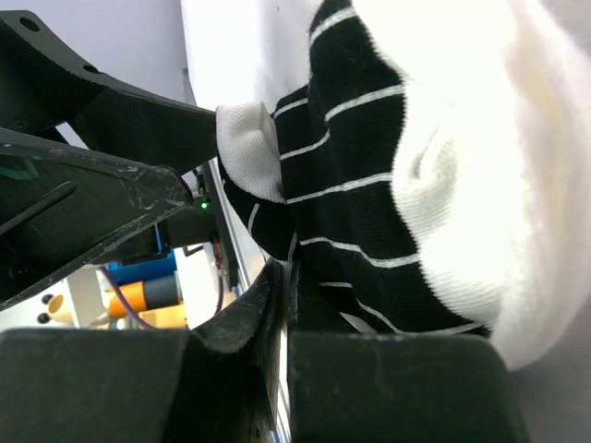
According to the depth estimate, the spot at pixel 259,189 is 5 in from the camera.
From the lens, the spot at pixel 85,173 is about 5 in away.
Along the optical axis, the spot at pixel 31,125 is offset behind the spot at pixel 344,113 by 4 in.
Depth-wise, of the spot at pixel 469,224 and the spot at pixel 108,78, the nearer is the spot at pixel 469,224.
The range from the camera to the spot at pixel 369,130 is 3 in.
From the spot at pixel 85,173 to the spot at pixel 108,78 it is 3 in.
